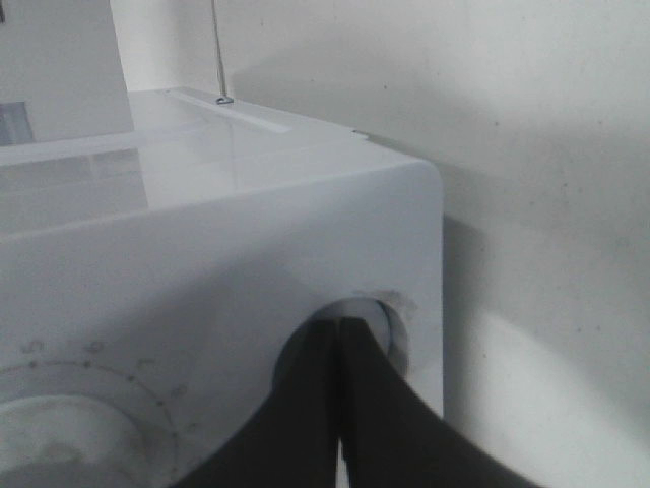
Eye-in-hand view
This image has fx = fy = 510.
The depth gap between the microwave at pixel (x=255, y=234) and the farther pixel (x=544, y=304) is 2.0 cm.
